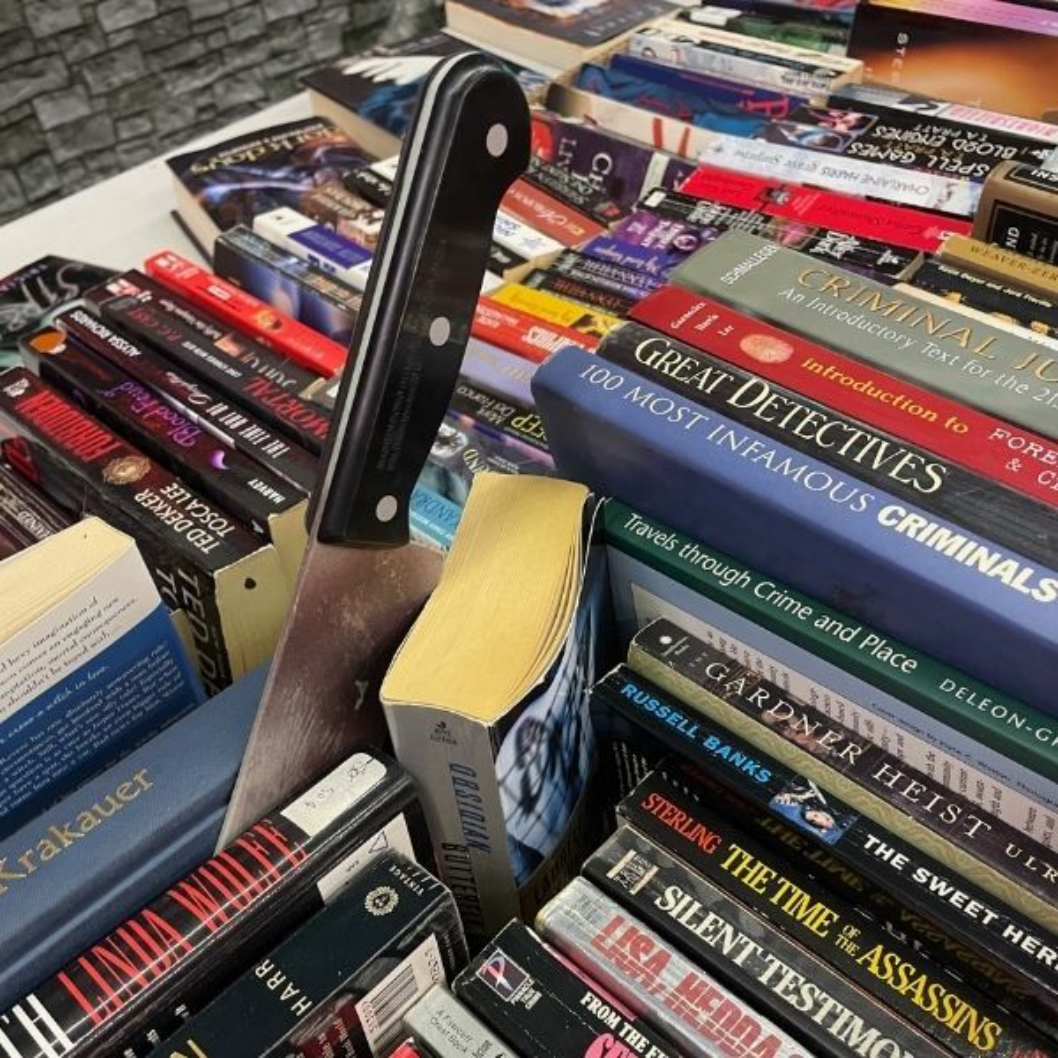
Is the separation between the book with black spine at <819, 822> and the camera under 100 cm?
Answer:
yes
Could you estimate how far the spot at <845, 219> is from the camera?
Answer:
81.7 cm
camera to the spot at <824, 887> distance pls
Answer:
59.7 cm
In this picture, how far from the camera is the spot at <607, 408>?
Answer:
61.7 cm
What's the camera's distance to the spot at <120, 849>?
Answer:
57.7 cm
